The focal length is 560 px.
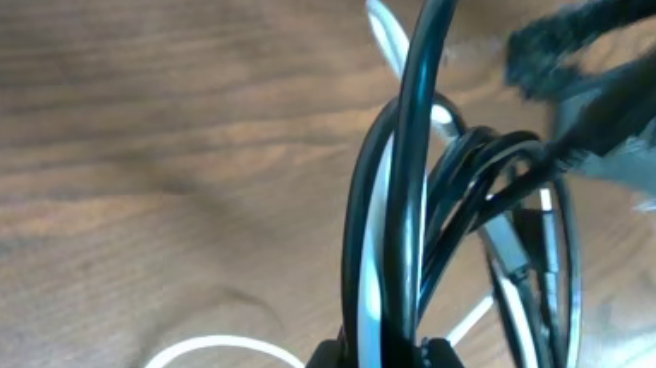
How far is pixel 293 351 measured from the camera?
1.021 feet

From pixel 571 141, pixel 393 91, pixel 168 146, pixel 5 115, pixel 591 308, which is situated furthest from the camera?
pixel 591 308

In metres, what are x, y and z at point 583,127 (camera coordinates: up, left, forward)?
(0.012, -0.054, 0.113)

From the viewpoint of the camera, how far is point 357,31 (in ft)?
1.231

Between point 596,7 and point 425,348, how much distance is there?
0.108m

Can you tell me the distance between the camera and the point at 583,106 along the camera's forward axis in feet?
0.372

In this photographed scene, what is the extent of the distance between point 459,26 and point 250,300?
0.261 m

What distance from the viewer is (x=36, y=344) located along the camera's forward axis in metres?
0.259

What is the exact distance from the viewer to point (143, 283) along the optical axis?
0.284 meters

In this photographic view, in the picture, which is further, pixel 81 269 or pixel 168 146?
pixel 168 146

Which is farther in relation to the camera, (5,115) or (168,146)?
(168,146)

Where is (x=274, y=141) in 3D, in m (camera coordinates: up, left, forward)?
(0.025, 0.030, 0.332)

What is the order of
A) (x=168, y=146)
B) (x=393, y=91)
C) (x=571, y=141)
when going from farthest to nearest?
(x=393, y=91)
(x=168, y=146)
(x=571, y=141)

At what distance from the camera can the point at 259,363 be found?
0.990 ft

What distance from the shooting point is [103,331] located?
0.272 metres

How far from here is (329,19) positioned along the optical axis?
36.6 cm

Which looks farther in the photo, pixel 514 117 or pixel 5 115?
pixel 514 117

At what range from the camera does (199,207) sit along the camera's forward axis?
11.94 inches

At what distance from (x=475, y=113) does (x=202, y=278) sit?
23.2cm

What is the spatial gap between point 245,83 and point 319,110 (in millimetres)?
48

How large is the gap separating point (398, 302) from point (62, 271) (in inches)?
9.18

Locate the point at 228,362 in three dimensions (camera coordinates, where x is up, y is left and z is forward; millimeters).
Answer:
(-92, 50, 295)

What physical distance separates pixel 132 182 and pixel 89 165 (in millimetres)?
21
